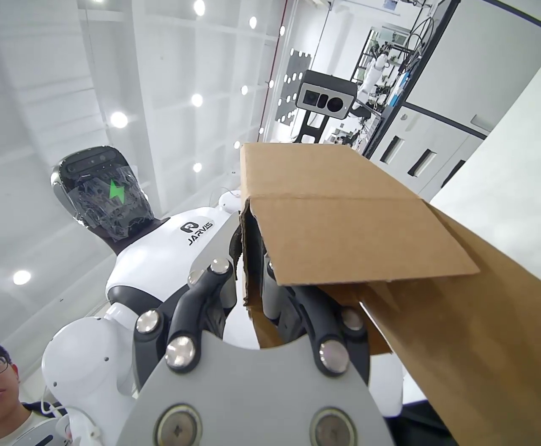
1. what's the real distance the point at x=77, y=111 to the point at x=170, y=101
Somewhere around 1.44m.
2. camera to the point at x=127, y=349 distance pls
0.32m.
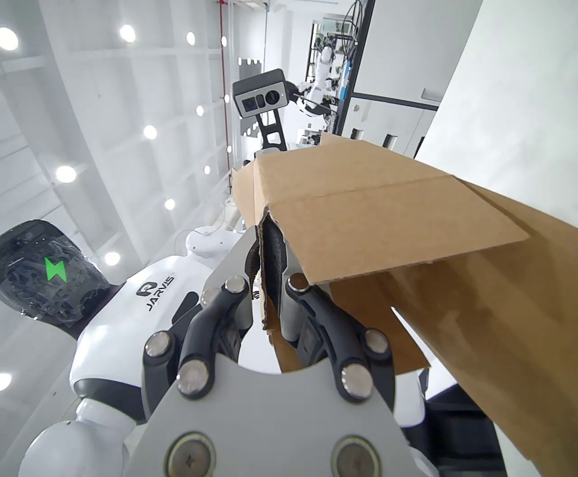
3. what's the real distance the point at x=386, y=145 to the point at x=486, y=25
Somewhere around 0.51m.
4. camera to the point at x=421, y=36 distance pls
0.61m.
